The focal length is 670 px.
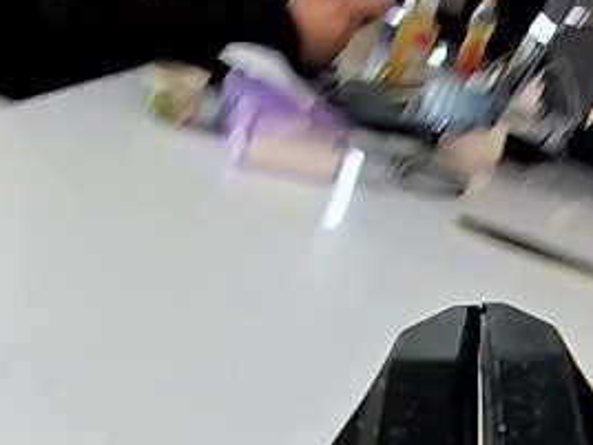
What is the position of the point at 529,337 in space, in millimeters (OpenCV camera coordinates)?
(28, 14, 77)

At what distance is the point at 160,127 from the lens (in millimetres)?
692

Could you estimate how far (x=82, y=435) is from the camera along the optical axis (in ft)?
1.036

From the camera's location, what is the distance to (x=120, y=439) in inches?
12.49

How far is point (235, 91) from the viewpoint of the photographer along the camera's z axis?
0.716 meters

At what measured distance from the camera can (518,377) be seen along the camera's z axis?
0.227 feet

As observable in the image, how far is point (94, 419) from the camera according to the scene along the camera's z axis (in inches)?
12.82

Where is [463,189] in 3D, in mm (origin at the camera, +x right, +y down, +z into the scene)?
(204, -43, 814)

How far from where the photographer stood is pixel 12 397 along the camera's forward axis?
0.328 metres

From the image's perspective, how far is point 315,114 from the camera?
2.201 ft

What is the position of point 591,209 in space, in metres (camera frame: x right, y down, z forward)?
(0.429, -0.023, 0.924)

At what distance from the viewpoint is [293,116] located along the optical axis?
668mm
